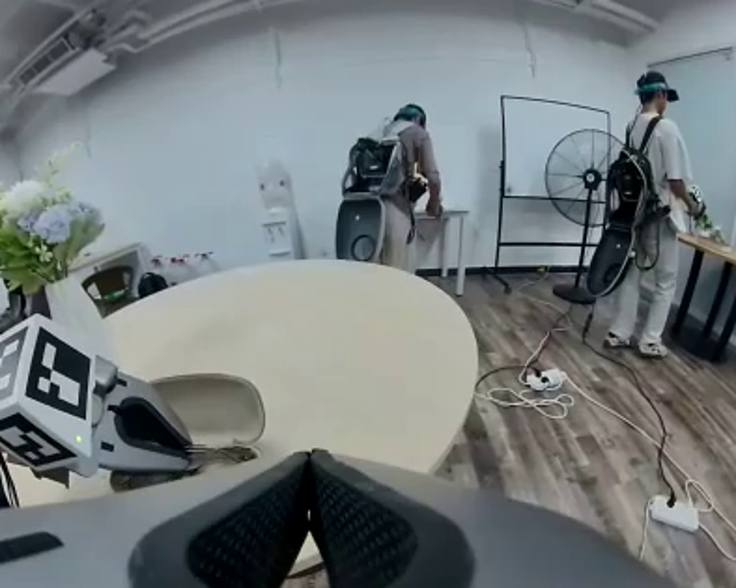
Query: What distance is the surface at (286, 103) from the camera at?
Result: about 2.264 meters
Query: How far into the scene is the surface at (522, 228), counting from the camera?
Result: about 2.697 meters
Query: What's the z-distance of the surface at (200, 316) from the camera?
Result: about 0.617 meters
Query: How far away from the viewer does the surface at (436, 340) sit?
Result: about 0.485 meters
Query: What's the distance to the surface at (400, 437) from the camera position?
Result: about 0.300 meters
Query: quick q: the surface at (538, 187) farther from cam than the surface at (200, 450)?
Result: yes
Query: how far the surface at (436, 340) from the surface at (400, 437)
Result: about 0.217 meters
